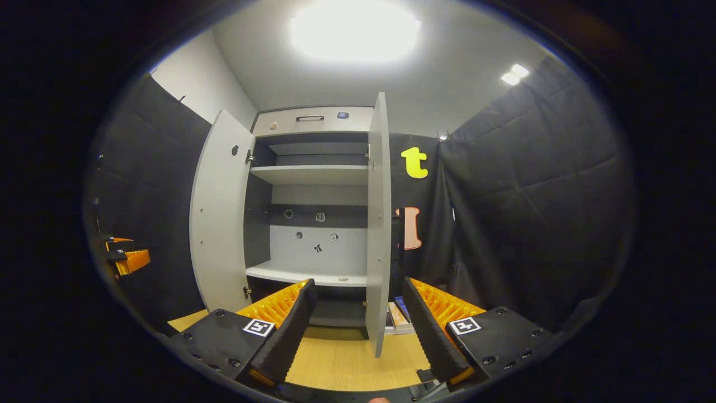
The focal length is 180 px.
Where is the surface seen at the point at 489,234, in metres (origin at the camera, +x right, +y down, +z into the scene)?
(0.722, 0.182, 0.801)

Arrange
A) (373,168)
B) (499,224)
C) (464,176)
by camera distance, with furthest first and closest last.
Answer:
(464,176), (499,224), (373,168)

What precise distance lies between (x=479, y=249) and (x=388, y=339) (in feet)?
2.465

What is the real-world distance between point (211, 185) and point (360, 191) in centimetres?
67.5

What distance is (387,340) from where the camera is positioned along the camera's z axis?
22.43 inches

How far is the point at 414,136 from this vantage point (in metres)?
1.304

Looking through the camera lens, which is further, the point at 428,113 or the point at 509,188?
the point at 428,113

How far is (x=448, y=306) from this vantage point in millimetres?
89

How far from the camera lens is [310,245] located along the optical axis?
0.836 m

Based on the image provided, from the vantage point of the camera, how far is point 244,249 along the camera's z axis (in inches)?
21.49

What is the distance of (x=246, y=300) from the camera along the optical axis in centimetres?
45.1

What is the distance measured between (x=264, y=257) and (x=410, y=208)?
0.944 meters

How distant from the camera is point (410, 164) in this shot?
4.109ft

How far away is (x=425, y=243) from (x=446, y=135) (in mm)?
965

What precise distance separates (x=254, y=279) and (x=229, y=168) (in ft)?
1.533

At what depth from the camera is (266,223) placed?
776mm

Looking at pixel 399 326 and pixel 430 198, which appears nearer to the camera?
pixel 399 326

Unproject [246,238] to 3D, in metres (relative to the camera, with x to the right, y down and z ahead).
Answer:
(-0.424, 0.138, 0.574)

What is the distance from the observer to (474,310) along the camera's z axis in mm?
75

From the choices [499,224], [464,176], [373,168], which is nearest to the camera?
[373,168]

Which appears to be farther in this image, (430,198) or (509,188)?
(430,198)

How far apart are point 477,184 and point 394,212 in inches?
22.49

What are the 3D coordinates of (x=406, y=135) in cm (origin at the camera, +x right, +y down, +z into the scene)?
(37.7, -63.4, 130.4)
